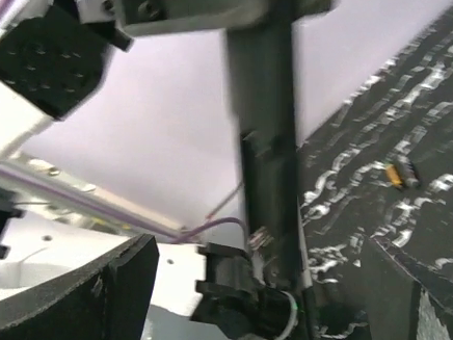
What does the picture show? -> A tilted wrist-camera view shows black gripper fingers, blurry black and white robot-like equipment, and a small black and orange object on a dark surface with white marbling.
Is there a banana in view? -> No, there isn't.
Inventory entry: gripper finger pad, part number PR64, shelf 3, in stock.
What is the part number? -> The part number is PR64.
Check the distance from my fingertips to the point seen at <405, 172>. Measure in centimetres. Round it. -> 41
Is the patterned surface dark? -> Yes, it's dark.
